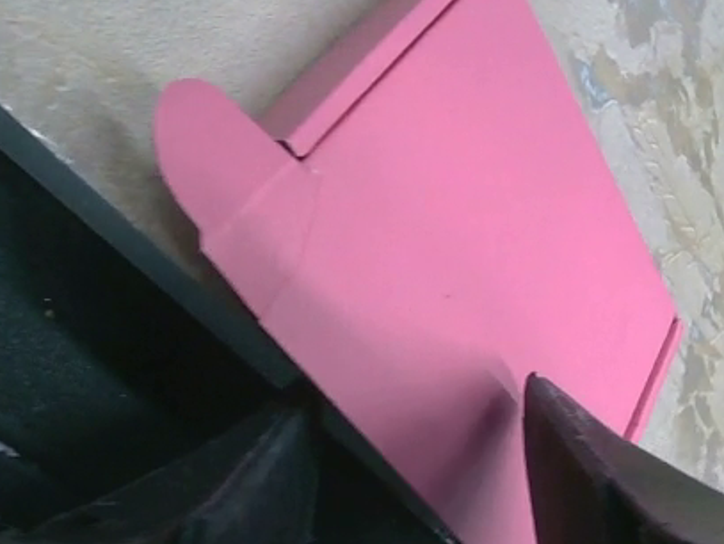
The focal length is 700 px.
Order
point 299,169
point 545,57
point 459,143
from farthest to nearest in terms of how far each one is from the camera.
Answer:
point 545,57
point 459,143
point 299,169

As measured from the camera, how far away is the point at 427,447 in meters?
0.135

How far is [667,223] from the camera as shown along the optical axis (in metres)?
0.258

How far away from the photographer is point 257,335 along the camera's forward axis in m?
0.140

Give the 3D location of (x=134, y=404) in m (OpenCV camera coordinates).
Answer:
(-0.040, 0.023, 0.126)

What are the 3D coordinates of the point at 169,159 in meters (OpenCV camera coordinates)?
(-0.028, -0.016, 0.106)

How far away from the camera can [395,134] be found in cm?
13.4

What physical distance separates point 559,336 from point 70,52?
116mm

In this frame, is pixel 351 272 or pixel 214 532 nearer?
pixel 214 532

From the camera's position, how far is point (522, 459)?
0.153 m

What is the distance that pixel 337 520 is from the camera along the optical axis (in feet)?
0.524

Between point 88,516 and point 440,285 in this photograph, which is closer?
point 88,516

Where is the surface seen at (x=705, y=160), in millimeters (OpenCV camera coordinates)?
(143, -47, 283)

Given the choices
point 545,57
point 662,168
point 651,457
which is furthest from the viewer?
point 662,168

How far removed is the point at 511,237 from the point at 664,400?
0.135 meters

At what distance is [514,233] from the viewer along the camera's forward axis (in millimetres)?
155

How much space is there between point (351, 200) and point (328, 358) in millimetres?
28

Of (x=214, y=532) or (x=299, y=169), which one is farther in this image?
(x=299, y=169)

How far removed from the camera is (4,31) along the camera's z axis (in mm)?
115

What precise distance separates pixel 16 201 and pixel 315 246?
0.160 ft

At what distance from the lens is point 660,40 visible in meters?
0.262

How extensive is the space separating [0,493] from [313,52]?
0.103 m

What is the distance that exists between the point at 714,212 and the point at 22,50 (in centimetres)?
26.4
